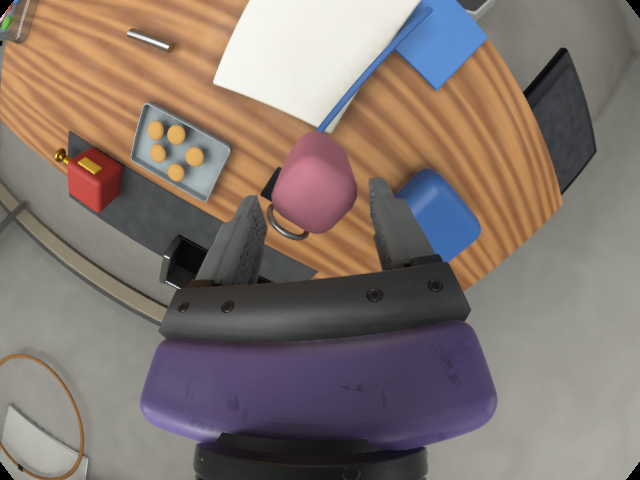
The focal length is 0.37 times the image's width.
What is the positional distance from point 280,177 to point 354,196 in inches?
1.93

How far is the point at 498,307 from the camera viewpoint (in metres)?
1.15

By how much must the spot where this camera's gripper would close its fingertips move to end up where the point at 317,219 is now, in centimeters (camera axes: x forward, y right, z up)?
(-0.4, 0.2, -1.0)

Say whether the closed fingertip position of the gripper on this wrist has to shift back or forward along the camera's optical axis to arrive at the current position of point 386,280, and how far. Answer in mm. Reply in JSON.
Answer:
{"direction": "back", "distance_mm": 87}

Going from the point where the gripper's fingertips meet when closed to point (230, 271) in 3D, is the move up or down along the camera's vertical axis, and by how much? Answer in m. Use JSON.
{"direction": "down", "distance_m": 0.037}

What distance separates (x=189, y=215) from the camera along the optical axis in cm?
45.5

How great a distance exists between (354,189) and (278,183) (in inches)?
1.90

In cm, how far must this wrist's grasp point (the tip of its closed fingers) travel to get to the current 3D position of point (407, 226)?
7.1

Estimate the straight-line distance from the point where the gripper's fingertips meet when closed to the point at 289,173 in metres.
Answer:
0.03

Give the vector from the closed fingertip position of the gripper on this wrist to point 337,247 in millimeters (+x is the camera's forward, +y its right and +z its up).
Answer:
(367, 42, -40)

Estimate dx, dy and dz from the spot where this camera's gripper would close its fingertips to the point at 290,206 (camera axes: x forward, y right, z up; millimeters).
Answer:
(-9, -15, -3)

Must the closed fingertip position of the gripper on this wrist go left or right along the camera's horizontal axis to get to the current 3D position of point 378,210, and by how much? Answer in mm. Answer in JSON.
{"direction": "right", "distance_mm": 32}

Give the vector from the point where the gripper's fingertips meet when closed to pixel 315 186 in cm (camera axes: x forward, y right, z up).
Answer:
(-1.7, 0.1, 0.8)

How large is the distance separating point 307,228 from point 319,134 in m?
0.09

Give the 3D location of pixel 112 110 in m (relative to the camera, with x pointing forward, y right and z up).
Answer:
(0.289, -0.420, 0.262)

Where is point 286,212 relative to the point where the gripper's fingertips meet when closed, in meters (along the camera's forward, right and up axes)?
(-0.005, -0.018, -0.006)

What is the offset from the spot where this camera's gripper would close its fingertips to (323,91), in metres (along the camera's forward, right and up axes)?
(0.142, 0.008, 0.192)

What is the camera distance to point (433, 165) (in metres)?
0.39

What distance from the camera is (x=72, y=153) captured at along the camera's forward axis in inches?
12.62

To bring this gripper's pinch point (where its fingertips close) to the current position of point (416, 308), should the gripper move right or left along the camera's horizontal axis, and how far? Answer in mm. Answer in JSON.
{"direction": "right", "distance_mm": 28}
